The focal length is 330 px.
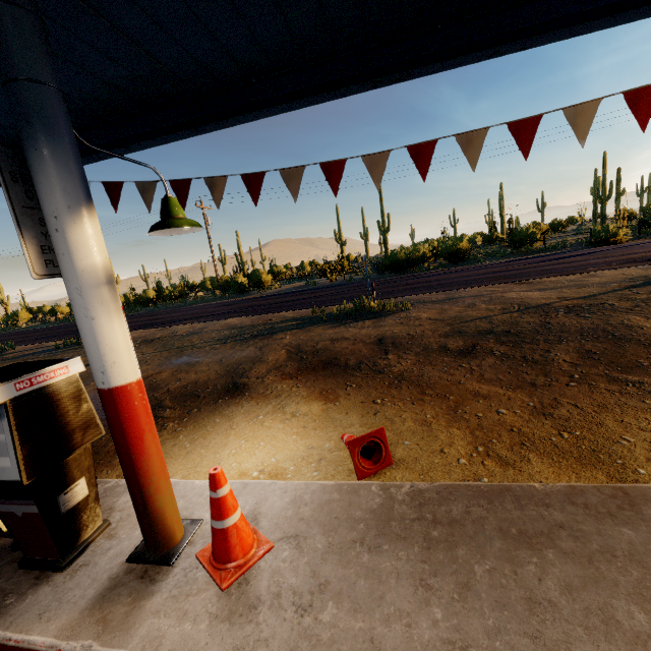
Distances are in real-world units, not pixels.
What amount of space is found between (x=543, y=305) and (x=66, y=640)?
30.9 ft

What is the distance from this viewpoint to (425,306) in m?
9.91

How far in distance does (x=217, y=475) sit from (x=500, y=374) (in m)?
4.41

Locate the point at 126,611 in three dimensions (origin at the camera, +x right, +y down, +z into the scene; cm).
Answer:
(-128, 184, 210)

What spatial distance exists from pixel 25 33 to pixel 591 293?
10.7 meters

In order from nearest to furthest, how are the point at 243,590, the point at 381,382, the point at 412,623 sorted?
the point at 412,623
the point at 243,590
the point at 381,382

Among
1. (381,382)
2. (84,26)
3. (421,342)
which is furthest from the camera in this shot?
(421,342)

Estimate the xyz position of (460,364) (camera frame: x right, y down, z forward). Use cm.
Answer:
(230, 67, 555)

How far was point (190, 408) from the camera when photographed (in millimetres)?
5520

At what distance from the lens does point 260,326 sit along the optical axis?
1119 cm

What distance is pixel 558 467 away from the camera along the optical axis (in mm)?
3033

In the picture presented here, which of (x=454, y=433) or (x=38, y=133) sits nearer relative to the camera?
(x=38, y=133)

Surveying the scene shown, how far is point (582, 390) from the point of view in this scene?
4.21 m

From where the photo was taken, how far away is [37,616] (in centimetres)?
215

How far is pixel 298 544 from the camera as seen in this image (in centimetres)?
240

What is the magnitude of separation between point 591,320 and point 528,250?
17621 mm

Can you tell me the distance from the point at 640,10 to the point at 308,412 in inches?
216

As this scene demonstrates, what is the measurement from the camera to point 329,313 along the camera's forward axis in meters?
11.4

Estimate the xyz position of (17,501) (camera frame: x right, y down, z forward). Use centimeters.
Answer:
(-225, 129, 238)

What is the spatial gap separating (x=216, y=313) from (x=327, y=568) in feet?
49.8

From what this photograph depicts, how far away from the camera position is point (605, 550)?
2.03m

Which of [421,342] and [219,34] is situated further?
[421,342]

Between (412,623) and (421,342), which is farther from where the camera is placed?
(421,342)
